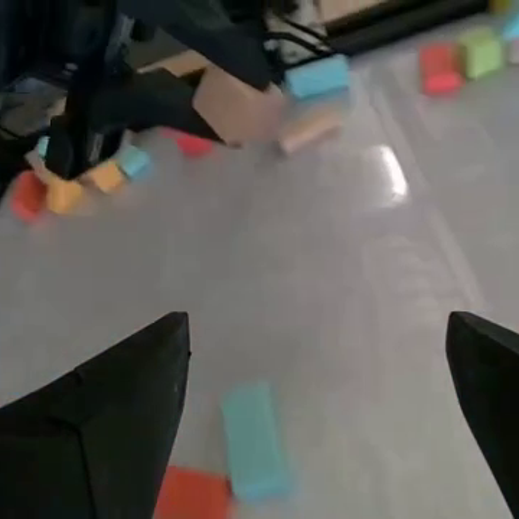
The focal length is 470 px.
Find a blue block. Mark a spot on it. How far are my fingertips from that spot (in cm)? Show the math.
Where the fingertips would meet: at (314, 337), depth ≈ 10.9 cm
Blue block: at (261, 480), depth ≈ 25.6 cm
Ahead = object depth - fingertip depth = 25.6 - 10.9 = 14.7 cm
Right of the fingertips ≈ -1.4 cm
Down from the fingertips ≈ 10.4 cm
Total distance = √(ahead² + right² + down²) = √(14.7² + (-1.4)² + 10.4²) = 18.1 cm
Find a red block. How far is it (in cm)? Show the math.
Position in the image: (440, 72)
Opposite edges: (422, 71), (459, 67)
Size in the image = √((459 - 422)² + (71 - 67)²) = 37 px
Physical size ≈ 3.3 cm
Distance from the camera = focal length × physical size / size in the image = 470 × 3.3 / 37 = 41.9 cm
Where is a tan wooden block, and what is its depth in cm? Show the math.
Position in the image: (322, 120)
Opposite edges: (279, 144), (340, 111)
Size in the image = √((340 - 279)² + (144 - 111)²) = 69 px
Physical size ≈ 7.1 cm
Distance from the camera = focal length × physical size / size in the image = 470 × 7.1 / 69 = 48.4 cm
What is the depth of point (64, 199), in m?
0.517
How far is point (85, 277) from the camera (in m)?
0.441
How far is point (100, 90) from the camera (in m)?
0.236
